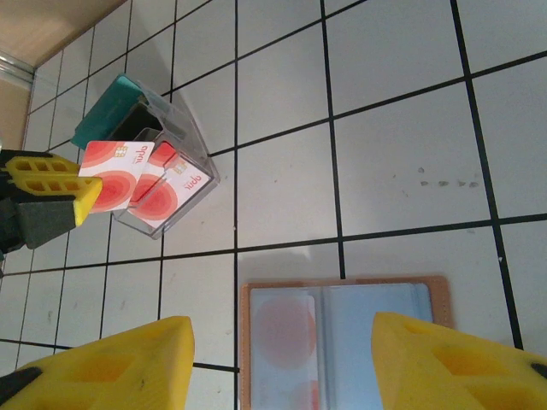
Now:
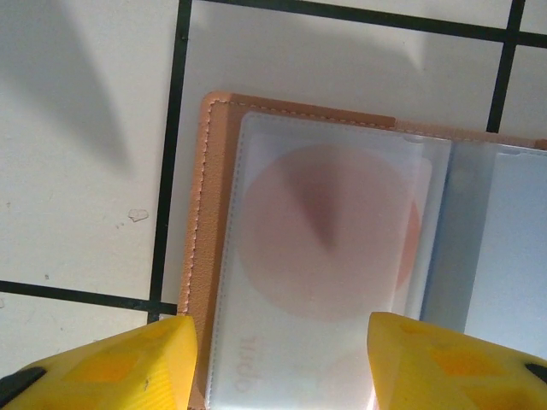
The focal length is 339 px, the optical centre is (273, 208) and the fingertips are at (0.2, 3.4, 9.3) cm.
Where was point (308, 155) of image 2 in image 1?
[271, 301]
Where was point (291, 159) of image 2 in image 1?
[266, 304]
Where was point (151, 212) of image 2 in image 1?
[232, 330]
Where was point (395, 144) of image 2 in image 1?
[298, 292]
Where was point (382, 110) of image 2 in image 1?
[297, 279]
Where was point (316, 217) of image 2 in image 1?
[277, 326]
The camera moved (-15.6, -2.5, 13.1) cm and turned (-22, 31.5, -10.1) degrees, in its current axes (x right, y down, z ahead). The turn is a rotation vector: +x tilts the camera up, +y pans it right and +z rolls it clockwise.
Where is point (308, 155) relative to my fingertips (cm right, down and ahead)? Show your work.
Match in image 1: (271, 301)
Lens distortion: small
With the camera's turn undone = (271, 301) rotated by (22, -31.5, 10.1) degrees = (57, 149)
Shift in x = 57 − 308 = -251 px
Pixels from centre = 57 − 273 = -216 px
Depth = (focal length × move right − pixels from centre × move ahead) ÷ shift = (339 × (-15.6) − (-216) × 13.1) ÷ (-251) = (-5288.4 − (-2829.6)) ÷ (-251) = -2458.8 ÷ (-251) = 9.8 cm
Right of the camera = (x − centre x) × depth ÷ focal length = (308 − 273) × 9.8 ÷ 339 = 1.0 cm
Down from the camera = (y − centre y) × depth ÷ focal length = (155 − 208) × 9.8 ÷ 339 = -1.5 cm
From the fingertips = (right, down, depth) − fingertips = (1.0, -1.5, 9.8) − (0.2, 3.4, 9.3) = (0.8, -4.9, 0.5) cm
Would the fingertips close on that exact spot? no
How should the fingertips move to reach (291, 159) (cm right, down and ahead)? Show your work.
Match in image 1: (266, 304)
Lens distortion: small
With the camera's turn undone = (266, 304) rotated by (22, -31.5, 10.1) degrees = (50, 152)
Shift in x = 50 − 291 = -241 px
Pixels from centre = 50 − 273 = -223 px
Depth = (focal length × move right − pixels from centre × move ahead) ÷ shift = (339 × (-15.6) − (-223) × 13.1) ÷ (-241) = (-5288.4 − (-2921.3)) ÷ (-241) = -2367.1 ÷ (-241) = 9.8 cm
Right of the camera = (x − centre x) × depth ÷ focal length = (291 − 273) × 9.8 ÷ 339 = 0.5 cm
Down from the camera = (y − centre y) × depth ÷ focal length = (159 − 208) × 9.8 ÷ 339 = -1.4 cm
From the fingertips = (right, down, depth) − fingertips = (0.5, -1.4, 9.8) − (0.2, 3.4, 9.3) = (0.3, -4.8, 0.5) cm
Would the fingertips close on that exact spot? no
